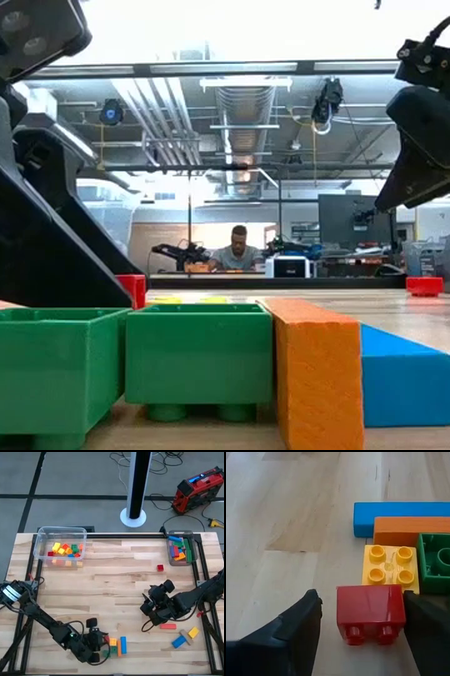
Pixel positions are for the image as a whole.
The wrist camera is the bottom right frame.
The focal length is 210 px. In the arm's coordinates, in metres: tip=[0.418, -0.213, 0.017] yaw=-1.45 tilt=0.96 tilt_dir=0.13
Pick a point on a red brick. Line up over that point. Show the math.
Red brick: at (370, 613)
Where the gripper would land: (362, 599)
Offset right in the picture: about 0.002 m
Offset up in the picture: about -0.013 m
Picture right, in the arm's axes = (cos(yaw), sin(yaw)) = (cos(-1.45), sin(-1.45)) = (0.121, -0.993)
Picture up, in the arm's axes = (-sin(yaw), cos(yaw)) = (0.993, 0.121)
Move = offset right * picture right + offset up * picture up = 0.002 * (0.121, -0.993) + (-0.013) * (0.993, 0.121) = (-0.013, -0.004) m
Goal = tip + move = (0.418, -0.213) + (-0.013, -0.004) = (0.405, -0.217) m
Distance to move = sqrt((-0.013)^2 + (-0.004)^2) = 0.014 m
Lined up before the move (within 0.02 m)? 0.014 < 0.02, so yes
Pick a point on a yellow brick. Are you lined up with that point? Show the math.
Yellow brick: at (391, 566)
Where the gripper would land: (362, 599)
Offset right in the picture: about 0.018 m
Offset up in the picture: about 0.020 m
Picture right, in the arm's axes = (cos(yaw), sin(yaw)) = (cos(-1.45), sin(-1.45)) = (0.121, -0.993)
Picture up, in the arm's axes = (-sin(yaw), cos(yaw)) = (0.993, 0.121)
Move = offset right * picture right + offset up * picture up = 0.018 * (0.121, -0.993) + 0.020 * (0.993, 0.121) = (0.022, -0.015) m
Goal = tip + move = (0.418, -0.213) + (0.022, -0.015) = (0.440, -0.228) m
Distance to move = sqrt(0.022^2 + (-0.015)^2) = 0.027 m
Lined up (within 0.02 m)? 0.027 >= 0.02, so no
